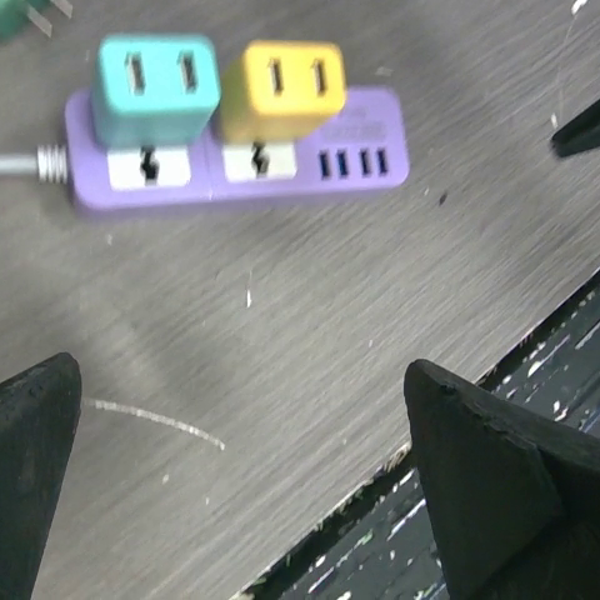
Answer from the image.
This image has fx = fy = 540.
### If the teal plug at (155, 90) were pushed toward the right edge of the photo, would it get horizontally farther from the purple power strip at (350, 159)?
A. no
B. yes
A

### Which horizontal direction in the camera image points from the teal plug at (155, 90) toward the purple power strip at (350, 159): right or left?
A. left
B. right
B

